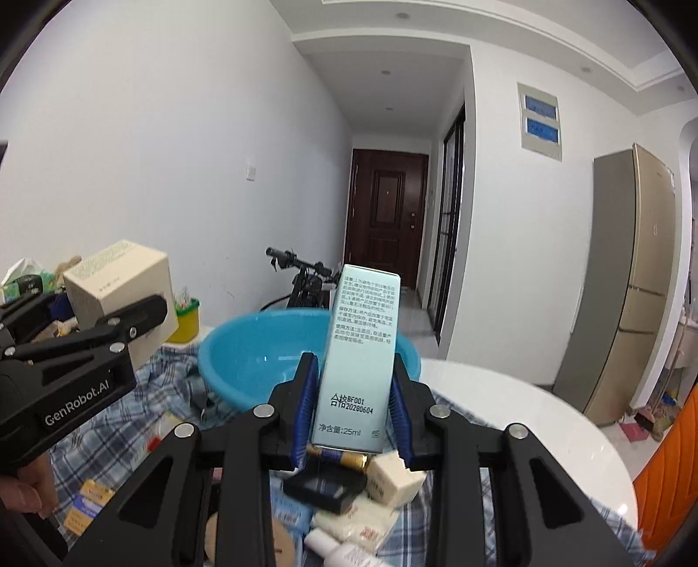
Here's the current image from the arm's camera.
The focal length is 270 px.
I'm trying to tell which is farther from the camera, the surface at column 401, row 266 or the tall mint carton at column 358, row 362. -> the surface at column 401, row 266
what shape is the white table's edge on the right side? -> curved, like a round table
Looking at this photo, what's the depth of the surface at column 265, row 86? I need it in inches. -> 46.6 inches
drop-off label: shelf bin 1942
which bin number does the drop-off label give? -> bin 1942
From this vantage point, how far off is the blue basin at column 257, row 356? I need it in inches. -> 18.8 inches
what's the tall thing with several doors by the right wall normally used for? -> keeping food cold
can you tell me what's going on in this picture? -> a black gripper holds up a small pale green box over a table cluttered with packages and a blue basin, with a hallway leading to a dark brown door behind.
